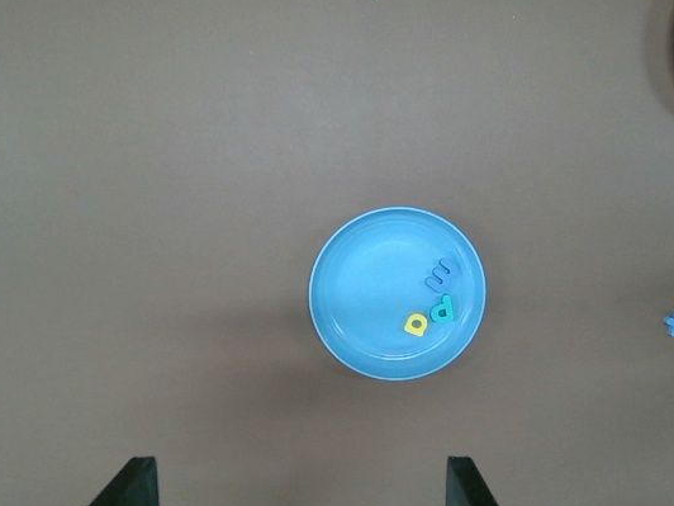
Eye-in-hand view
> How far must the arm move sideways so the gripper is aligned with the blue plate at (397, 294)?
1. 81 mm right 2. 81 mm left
1
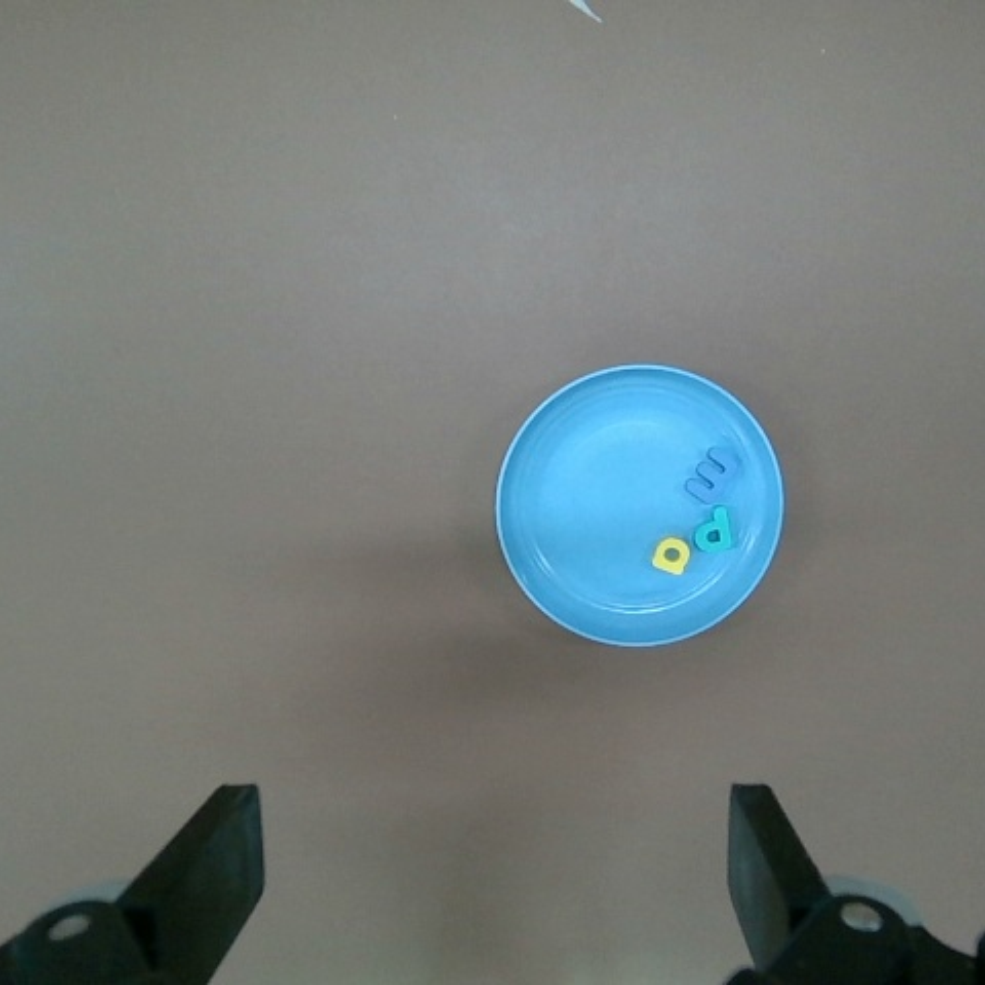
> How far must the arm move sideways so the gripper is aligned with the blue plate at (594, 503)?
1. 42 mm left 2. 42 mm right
2
